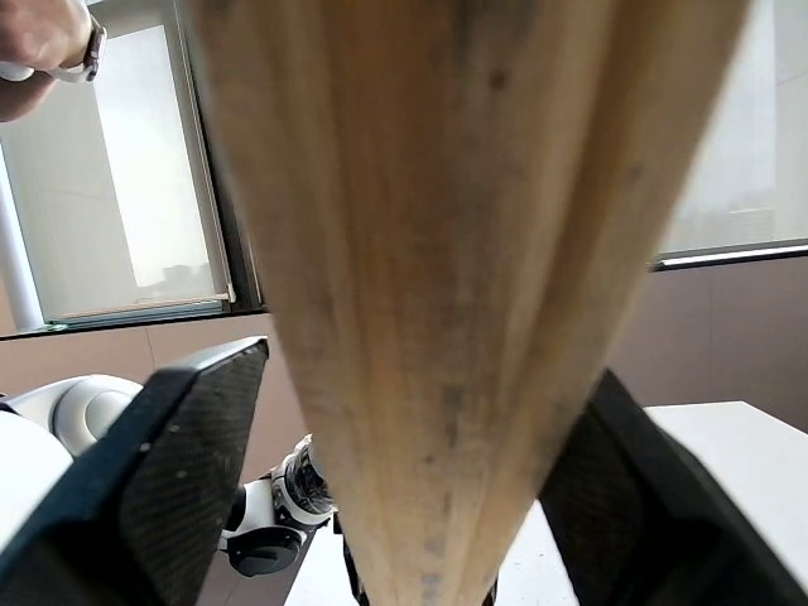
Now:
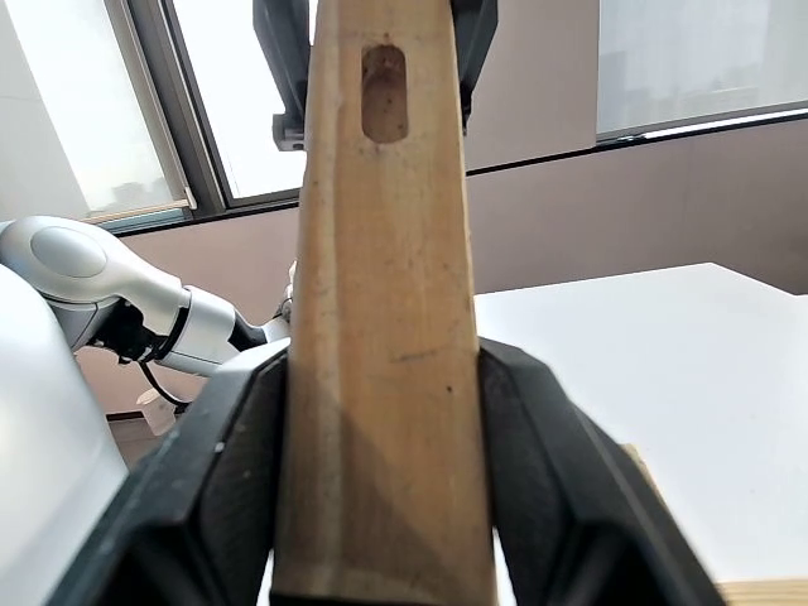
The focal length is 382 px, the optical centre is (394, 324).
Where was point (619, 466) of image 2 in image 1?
on the gripper
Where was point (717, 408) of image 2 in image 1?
hidden
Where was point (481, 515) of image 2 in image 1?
on the gripper
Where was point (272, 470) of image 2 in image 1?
on the gripper
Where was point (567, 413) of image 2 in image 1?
on the gripper
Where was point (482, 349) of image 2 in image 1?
on the gripper
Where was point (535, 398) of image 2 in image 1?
on the gripper
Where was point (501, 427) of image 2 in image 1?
on the gripper
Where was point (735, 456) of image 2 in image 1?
out of view
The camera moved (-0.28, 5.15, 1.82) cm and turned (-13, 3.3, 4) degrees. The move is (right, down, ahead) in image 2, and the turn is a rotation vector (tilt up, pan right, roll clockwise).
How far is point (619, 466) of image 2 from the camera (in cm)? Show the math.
Same point in image 1: it moves with the camera, so can't triangulate
Depth by eye ≈ 5.7 cm
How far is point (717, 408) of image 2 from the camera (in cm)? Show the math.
Same point in image 1: hidden, so can't triangulate
Depth by eye ≈ 42.2 cm
